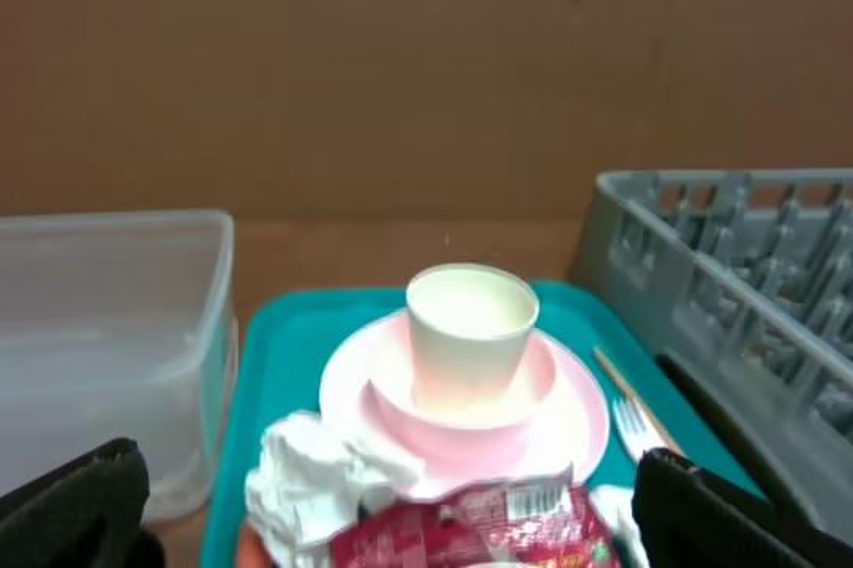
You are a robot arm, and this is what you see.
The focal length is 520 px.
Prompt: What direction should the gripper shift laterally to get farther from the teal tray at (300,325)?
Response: right

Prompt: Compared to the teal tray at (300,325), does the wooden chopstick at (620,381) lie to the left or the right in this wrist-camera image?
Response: right

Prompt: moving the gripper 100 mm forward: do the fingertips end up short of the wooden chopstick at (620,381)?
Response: yes

